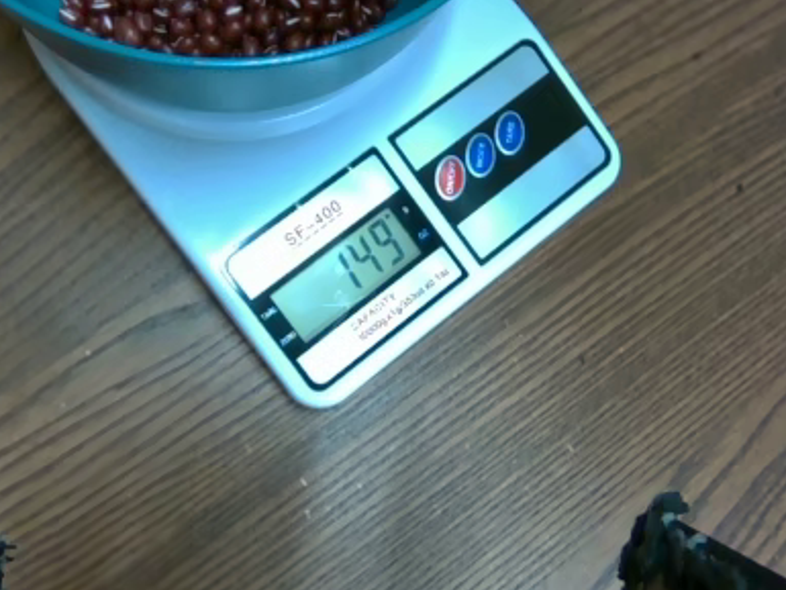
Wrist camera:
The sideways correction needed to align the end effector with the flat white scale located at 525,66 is seven centimetres to the right.
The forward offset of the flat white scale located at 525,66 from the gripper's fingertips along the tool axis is nineteen centimetres.
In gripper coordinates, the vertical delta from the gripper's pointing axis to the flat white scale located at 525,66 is five centimetres up.
